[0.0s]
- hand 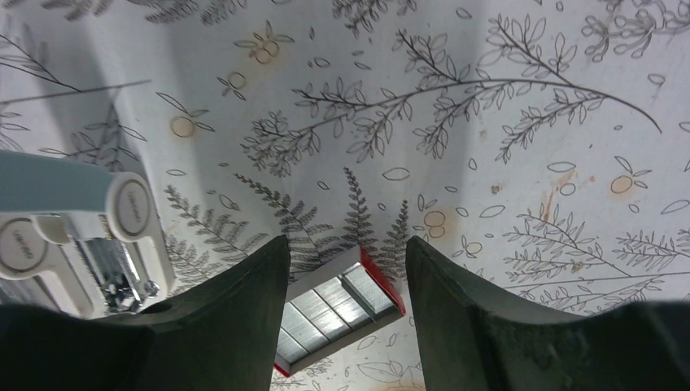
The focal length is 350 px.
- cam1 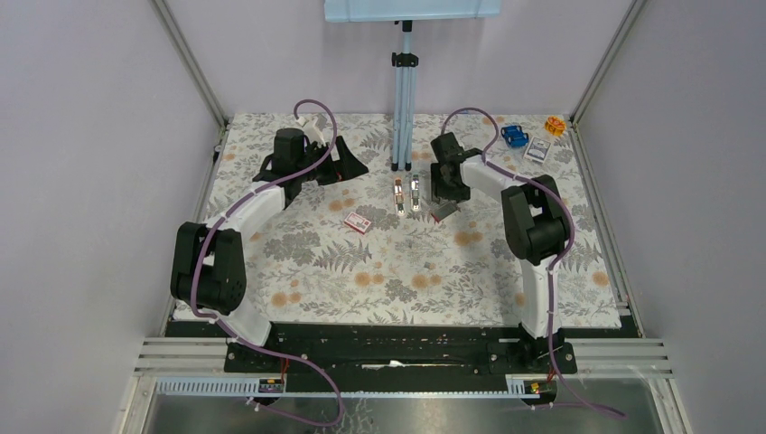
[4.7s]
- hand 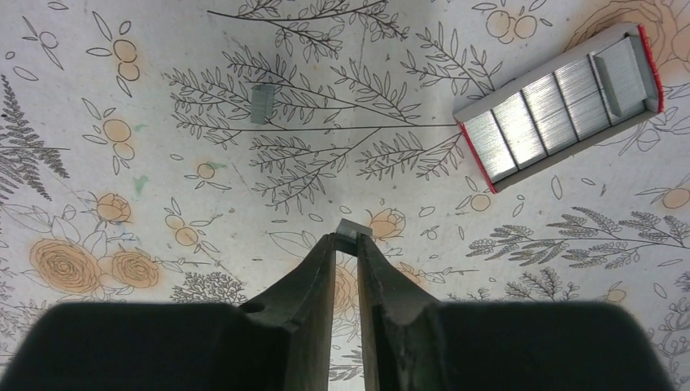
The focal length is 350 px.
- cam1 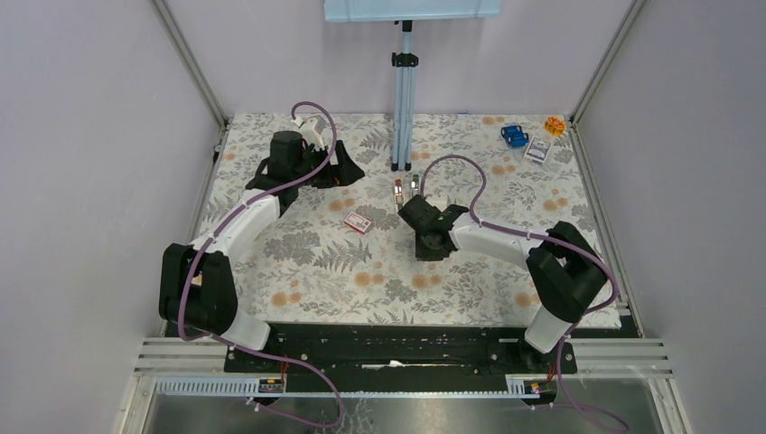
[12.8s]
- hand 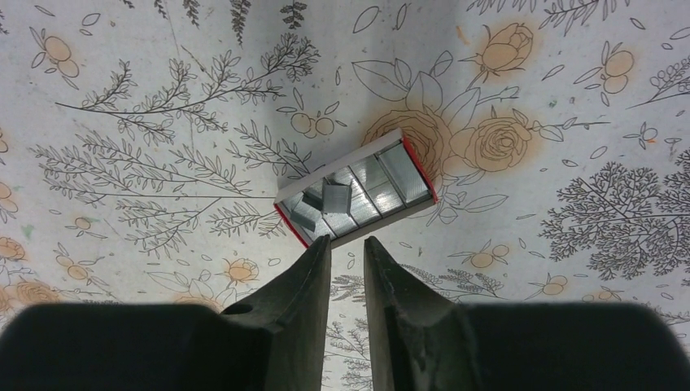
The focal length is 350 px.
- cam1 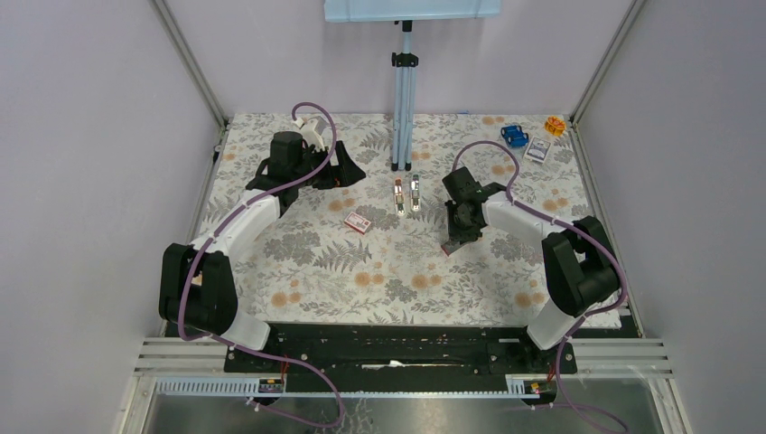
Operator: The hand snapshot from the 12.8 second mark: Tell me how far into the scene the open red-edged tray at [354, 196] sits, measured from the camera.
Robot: 6.7 in
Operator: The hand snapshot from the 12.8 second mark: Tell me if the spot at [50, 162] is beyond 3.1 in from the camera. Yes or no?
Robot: yes
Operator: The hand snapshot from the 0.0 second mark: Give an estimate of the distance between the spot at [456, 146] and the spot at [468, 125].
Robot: 0.3 in
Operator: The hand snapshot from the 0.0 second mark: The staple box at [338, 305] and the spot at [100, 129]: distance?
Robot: 4.7 in
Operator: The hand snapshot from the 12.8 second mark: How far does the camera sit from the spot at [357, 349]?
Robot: 9.3 in
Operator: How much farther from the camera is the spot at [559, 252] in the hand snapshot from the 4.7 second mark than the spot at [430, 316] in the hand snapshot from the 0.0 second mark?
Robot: 3.0 in
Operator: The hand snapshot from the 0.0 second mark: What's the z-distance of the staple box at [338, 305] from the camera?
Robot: 6.3 in
